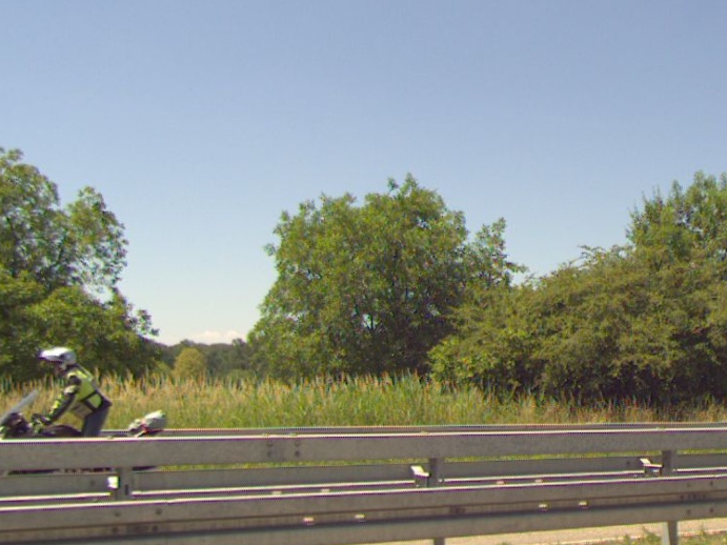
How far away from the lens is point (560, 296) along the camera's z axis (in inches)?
1227

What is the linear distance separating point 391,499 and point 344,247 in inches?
1675

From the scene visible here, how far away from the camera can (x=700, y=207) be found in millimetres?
34170

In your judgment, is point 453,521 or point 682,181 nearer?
point 453,521

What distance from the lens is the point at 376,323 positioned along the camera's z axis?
50.9 meters

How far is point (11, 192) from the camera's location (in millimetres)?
49342

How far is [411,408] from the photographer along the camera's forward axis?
24204 millimetres

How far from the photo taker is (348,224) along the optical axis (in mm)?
53964

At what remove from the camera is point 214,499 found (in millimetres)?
5912

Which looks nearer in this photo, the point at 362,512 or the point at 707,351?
the point at 362,512

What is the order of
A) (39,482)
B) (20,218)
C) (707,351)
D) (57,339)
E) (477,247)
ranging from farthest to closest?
(477,247) > (20,218) > (57,339) > (707,351) > (39,482)

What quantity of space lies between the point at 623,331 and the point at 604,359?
2.30 metres

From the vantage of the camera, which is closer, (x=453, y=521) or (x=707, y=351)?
(x=453, y=521)

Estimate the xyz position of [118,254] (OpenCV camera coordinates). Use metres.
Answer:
(-11.68, -0.78, 52.33)

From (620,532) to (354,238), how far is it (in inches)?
1733

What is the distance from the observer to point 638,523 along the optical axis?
332 inches

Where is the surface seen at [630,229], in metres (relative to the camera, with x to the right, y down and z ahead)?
(8.53, -1.31, 32.39)

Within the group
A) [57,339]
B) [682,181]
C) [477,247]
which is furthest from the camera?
[477,247]

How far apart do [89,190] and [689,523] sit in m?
46.2

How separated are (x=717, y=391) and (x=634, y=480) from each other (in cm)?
2855

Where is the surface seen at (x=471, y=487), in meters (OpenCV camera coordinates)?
(0.70, 1.33, 6.56)

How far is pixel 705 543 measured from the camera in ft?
26.7

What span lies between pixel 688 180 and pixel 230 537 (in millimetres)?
31816
